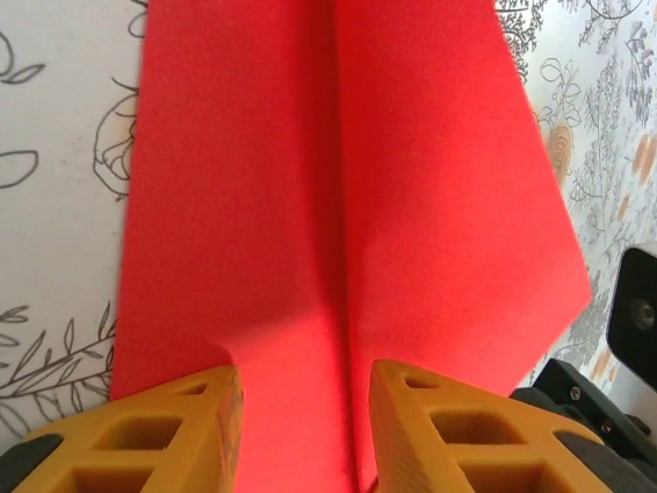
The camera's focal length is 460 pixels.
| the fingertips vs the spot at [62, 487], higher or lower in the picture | higher |
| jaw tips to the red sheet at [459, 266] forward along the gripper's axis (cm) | 2.1 |
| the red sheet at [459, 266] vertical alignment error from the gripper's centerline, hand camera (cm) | up 1.5 |
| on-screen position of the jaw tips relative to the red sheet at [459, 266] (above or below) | below |
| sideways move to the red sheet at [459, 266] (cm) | right 3.6 |
